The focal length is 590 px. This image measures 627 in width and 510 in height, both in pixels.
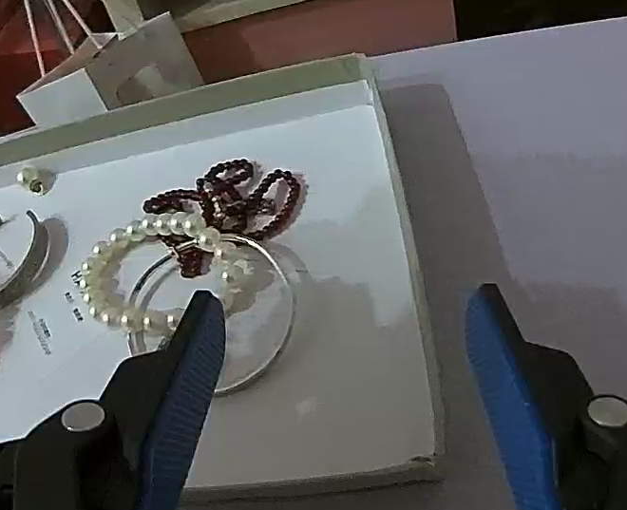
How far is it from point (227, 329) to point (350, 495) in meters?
0.080

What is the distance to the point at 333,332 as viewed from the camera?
0.210 m

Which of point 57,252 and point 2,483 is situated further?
point 57,252

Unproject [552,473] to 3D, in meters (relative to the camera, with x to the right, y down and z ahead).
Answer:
(0.032, 0.032, 0.073)

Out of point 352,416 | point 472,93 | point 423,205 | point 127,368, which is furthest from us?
point 472,93

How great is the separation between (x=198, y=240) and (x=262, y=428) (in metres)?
0.085

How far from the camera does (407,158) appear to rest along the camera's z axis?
0.828 feet

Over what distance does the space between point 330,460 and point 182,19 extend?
1.793ft

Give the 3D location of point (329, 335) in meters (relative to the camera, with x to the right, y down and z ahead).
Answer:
(0.005, 0.029, 0.209)

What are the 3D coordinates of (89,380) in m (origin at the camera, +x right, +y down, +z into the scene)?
(-0.089, 0.053, 0.221)

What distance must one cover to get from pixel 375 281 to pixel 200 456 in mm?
90

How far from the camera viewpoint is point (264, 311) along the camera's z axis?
22.2cm

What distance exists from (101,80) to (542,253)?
1.605 feet

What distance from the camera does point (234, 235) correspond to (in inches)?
9.55

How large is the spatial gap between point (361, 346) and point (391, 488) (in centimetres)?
5.3

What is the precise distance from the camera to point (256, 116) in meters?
0.283

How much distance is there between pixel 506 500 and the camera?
16.1cm

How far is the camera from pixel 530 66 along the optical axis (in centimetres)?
26.8

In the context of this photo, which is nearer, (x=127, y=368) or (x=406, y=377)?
(x=127, y=368)

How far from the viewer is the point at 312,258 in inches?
9.09

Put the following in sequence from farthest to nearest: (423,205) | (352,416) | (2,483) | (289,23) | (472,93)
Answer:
(289,23) → (472,93) → (423,205) → (352,416) → (2,483)

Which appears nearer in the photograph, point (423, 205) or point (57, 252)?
point (423, 205)

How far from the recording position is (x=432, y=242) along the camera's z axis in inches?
8.79
